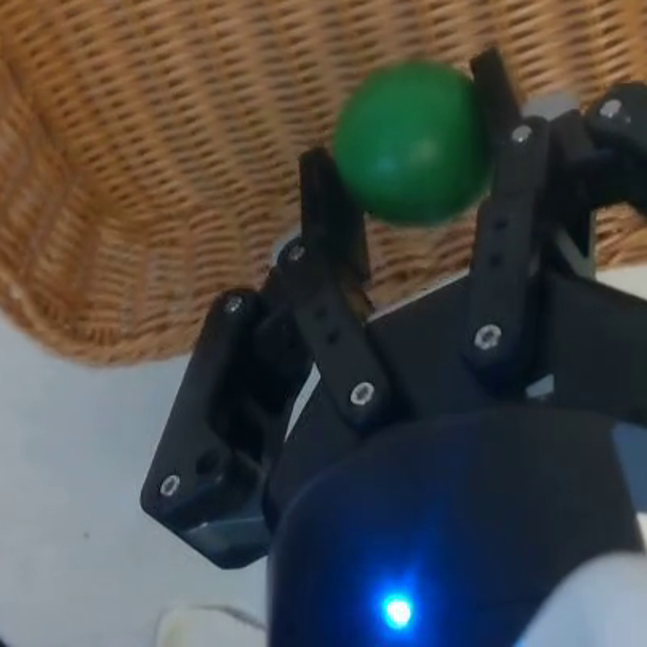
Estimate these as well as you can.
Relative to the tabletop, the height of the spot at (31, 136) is 21 mm.
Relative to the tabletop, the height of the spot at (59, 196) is 25 mm.
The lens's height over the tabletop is 329 mm.
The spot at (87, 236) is 26 mm above the tabletop.
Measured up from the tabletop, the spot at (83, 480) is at 0 mm.
